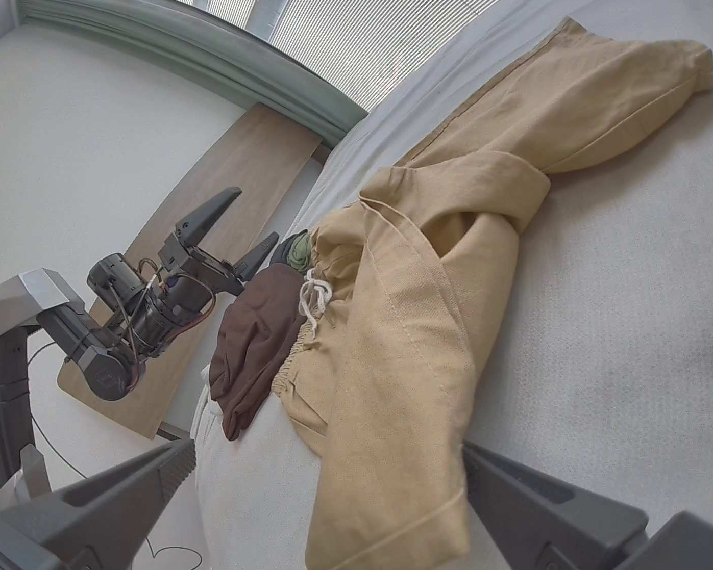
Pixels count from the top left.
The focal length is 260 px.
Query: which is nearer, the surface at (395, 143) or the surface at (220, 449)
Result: The surface at (220, 449).
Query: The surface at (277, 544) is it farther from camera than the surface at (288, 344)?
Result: No.
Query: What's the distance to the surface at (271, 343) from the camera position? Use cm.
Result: About 38.5 cm.
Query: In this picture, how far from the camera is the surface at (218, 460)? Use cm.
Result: About 35.7 cm.
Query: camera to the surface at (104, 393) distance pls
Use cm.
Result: About 19.4 cm.
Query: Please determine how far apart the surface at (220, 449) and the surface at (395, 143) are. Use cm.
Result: About 65.0 cm.
